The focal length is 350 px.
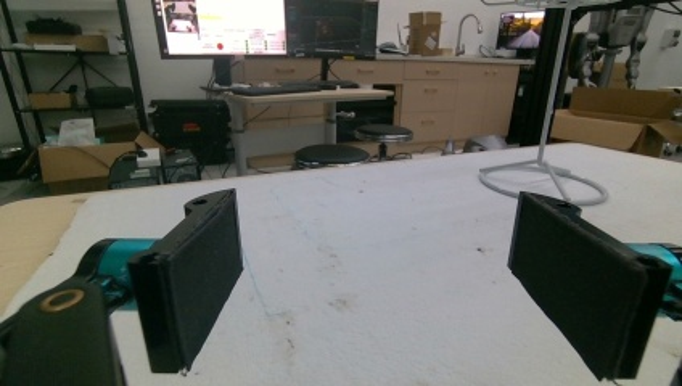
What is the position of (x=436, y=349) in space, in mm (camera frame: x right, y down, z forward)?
(50, 82, 183)

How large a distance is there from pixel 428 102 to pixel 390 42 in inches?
25.24

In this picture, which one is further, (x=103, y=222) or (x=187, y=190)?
(x=187, y=190)

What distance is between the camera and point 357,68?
2190 mm

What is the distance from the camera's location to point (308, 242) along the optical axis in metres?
0.30

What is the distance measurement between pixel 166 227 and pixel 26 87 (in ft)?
10.62

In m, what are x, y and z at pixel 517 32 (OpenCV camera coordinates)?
(1.511, -1.379, 2.978)

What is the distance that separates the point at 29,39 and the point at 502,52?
3.68m

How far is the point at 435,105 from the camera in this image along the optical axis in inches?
98.38

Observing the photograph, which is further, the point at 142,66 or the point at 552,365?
the point at 142,66

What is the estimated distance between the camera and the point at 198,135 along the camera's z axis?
215.0 cm

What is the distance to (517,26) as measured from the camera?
297.0 cm

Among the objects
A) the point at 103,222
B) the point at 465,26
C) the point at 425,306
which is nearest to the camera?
the point at 425,306

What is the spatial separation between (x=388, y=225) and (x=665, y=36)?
3.98 m

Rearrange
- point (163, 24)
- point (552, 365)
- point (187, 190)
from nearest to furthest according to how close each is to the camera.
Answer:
point (552, 365) → point (187, 190) → point (163, 24)

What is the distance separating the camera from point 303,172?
1.597 ft

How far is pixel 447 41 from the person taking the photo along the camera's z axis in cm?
298.5

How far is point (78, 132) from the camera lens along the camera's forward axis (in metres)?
2.02

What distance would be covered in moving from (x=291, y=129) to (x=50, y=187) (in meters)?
1.37

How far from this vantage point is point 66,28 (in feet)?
8.01

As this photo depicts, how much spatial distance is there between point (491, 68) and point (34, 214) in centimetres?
282.9

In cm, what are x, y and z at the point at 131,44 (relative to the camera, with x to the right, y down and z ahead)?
(-141.4, -100.4, 233.0)

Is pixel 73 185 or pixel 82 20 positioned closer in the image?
pixel 73 185
